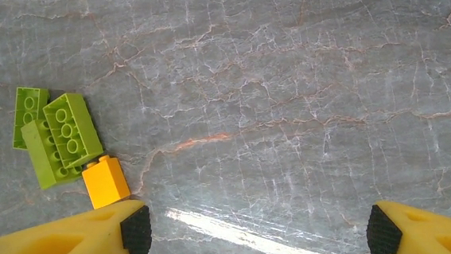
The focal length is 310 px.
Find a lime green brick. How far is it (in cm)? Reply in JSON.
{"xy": [52, 173], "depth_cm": 28.0}
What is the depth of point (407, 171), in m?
0.227
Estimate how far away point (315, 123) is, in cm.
24.7
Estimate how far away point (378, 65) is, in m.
0.235
